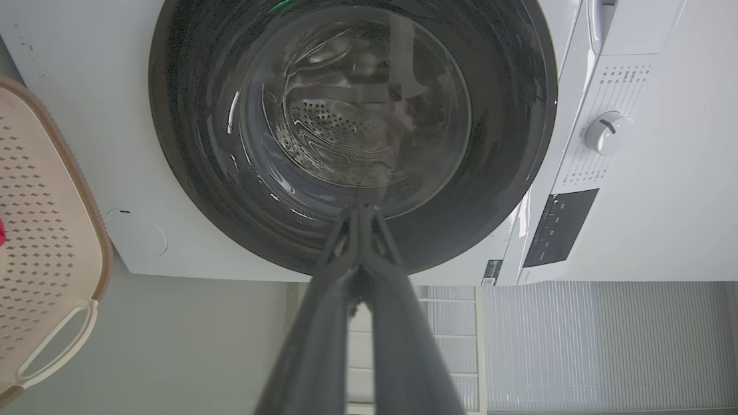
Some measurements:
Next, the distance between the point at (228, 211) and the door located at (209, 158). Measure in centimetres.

8.4 centimetres.

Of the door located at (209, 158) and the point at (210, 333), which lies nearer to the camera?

The door located at (209, 158).

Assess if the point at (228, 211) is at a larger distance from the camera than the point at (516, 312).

No.

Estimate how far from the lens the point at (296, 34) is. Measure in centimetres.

39.4 centimetres.

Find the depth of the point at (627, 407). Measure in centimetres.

173.5 centimetres.

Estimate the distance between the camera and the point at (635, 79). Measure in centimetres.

39.6 centimetres.

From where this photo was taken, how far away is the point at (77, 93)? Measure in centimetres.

41.8 centimetres.

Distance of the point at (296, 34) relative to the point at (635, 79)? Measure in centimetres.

42.6 centimetres.

